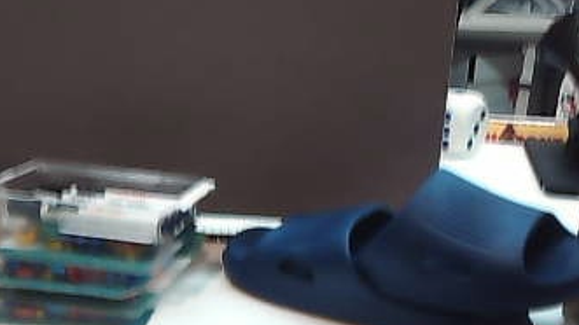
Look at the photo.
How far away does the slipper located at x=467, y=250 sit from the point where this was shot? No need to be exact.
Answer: Maybe 575 mm.
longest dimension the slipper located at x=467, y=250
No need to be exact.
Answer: 140 mm, roughly.
